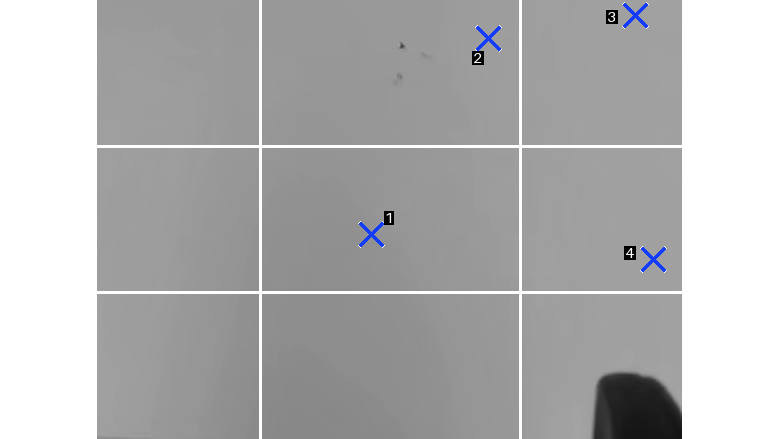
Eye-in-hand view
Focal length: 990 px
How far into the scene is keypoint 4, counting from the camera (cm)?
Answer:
Roughly 51 cm.
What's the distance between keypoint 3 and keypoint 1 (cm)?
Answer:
Best guess: 21 cm.
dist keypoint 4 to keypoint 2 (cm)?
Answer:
~16 cm
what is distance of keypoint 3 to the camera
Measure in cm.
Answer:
Keypoint 3 sits about 58 cm away.
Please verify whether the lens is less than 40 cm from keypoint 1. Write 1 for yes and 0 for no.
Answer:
0
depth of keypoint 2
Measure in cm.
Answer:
About 57 cm from the camera.
